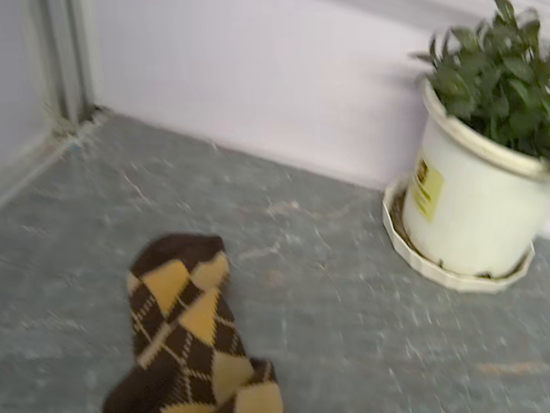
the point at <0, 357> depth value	32.9 centimeters
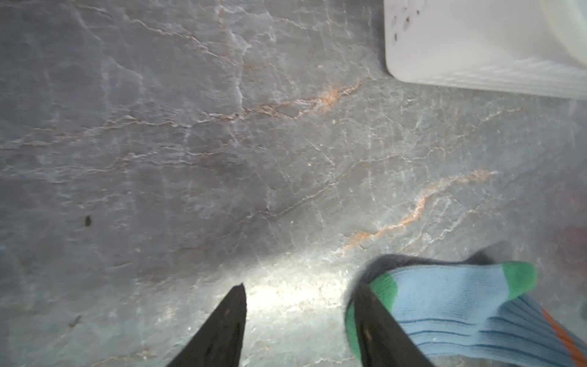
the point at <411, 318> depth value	17.0 centimeters
